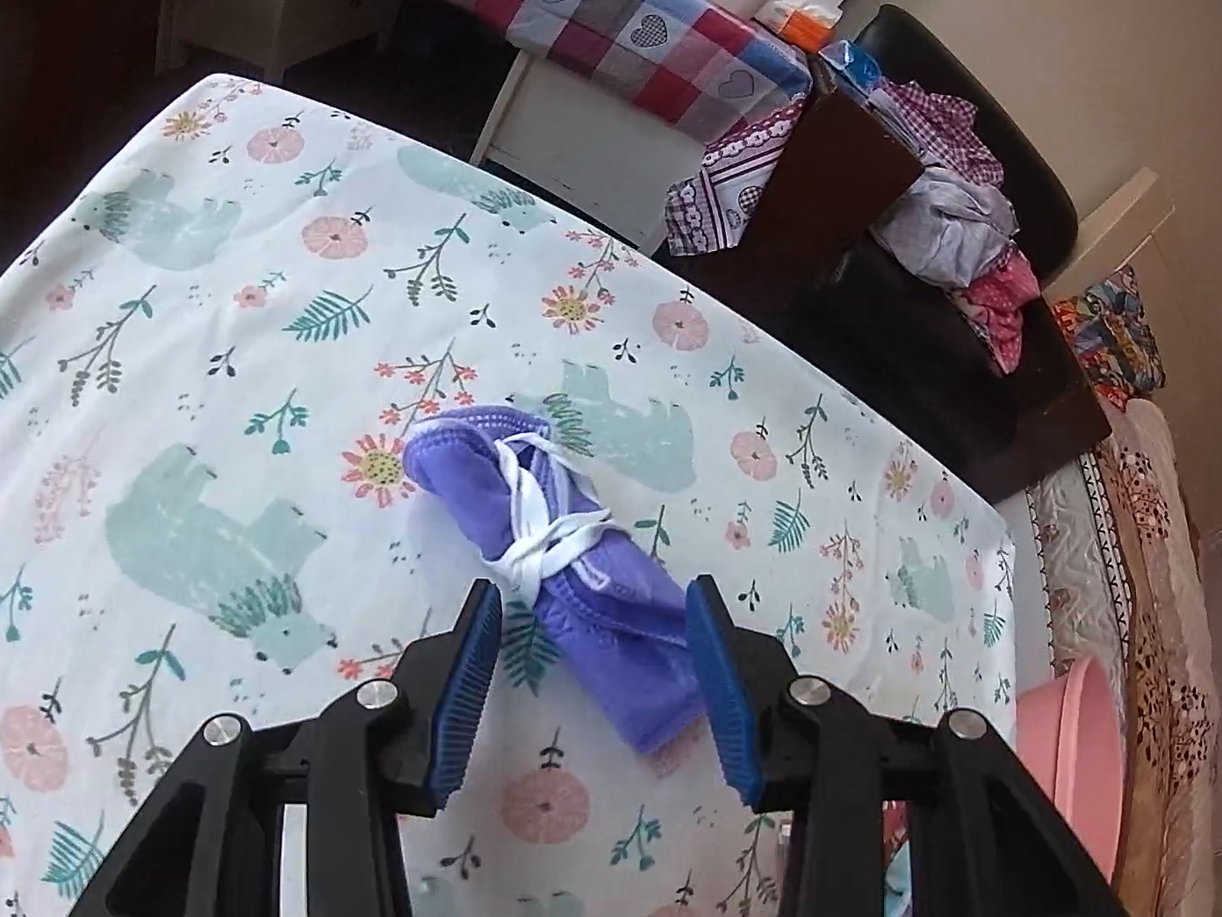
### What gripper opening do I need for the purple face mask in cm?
2.9 centimetres

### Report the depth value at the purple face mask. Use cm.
12.3 centimetres

